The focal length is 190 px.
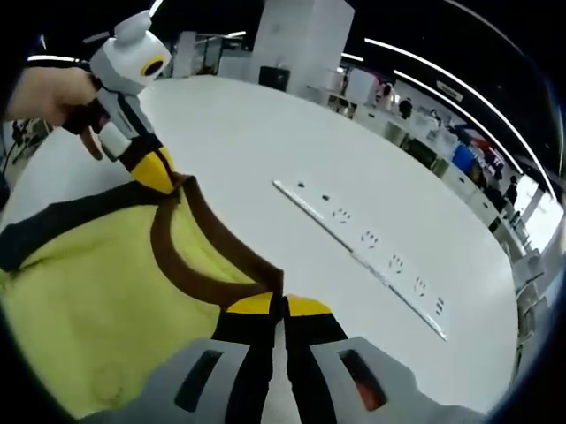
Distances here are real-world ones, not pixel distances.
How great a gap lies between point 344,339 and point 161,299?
11.4 centimetres

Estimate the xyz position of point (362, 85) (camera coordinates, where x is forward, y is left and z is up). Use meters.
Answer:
(1.584, -0.918, 1.420)

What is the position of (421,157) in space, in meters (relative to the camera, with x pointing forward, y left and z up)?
(2.130, -2.121, 0.824)

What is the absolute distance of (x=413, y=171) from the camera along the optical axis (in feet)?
1.38

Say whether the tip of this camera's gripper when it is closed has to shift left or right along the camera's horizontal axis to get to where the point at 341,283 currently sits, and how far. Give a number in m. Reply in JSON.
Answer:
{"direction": "right", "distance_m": 0.041}

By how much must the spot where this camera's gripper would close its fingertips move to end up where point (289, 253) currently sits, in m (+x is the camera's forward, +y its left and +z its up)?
(0.030, 0.003, 0.021)

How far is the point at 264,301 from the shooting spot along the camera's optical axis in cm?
9.5

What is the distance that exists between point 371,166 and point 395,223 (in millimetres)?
167

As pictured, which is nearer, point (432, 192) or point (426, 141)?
point (432, 192)

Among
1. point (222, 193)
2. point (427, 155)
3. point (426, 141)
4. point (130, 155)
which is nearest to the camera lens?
point (130, 155)

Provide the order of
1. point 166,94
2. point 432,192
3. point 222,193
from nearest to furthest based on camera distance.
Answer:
point 222,193, point 432,192, point 166,94

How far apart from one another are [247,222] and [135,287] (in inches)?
4.47

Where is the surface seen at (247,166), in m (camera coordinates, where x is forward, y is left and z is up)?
(0.241, 0.043, 0.061)

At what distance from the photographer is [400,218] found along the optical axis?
23.4cm

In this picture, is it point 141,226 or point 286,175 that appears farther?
point 286,175

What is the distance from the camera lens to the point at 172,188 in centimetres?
15.9

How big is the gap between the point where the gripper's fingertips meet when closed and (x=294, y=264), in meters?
0.03

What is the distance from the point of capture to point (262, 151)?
0.28 metres

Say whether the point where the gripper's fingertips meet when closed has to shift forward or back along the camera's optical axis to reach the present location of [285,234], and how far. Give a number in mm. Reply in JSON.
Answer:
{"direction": "forward", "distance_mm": 44}

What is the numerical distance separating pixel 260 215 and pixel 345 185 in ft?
0.47

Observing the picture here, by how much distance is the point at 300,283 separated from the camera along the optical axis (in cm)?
13.8

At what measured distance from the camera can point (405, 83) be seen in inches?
167.28

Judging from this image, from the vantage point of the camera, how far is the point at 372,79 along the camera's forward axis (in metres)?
1.48

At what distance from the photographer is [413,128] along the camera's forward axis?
1.41m

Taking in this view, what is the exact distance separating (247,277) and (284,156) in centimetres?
20.7

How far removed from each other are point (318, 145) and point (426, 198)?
26.9 cm

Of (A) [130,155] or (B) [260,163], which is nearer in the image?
(A) [130,155]
